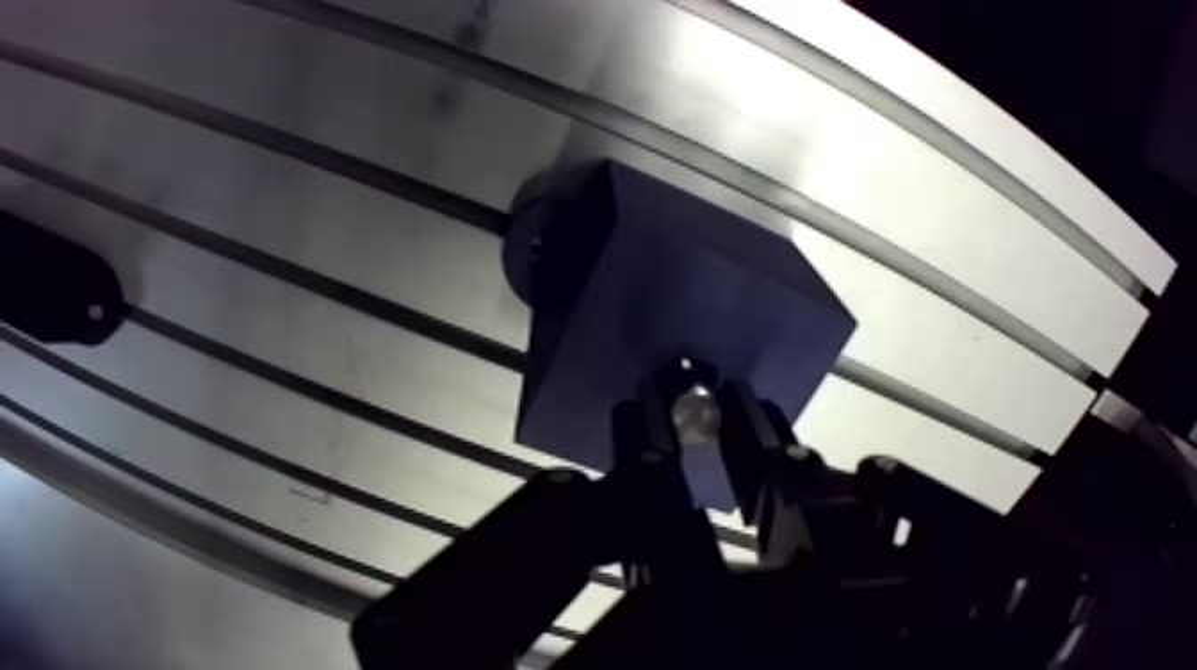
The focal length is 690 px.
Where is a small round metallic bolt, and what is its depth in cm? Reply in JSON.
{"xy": [695, 416], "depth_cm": 17.1}
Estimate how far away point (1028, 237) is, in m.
0.235
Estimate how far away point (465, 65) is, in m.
0.221
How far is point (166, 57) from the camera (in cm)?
21.0
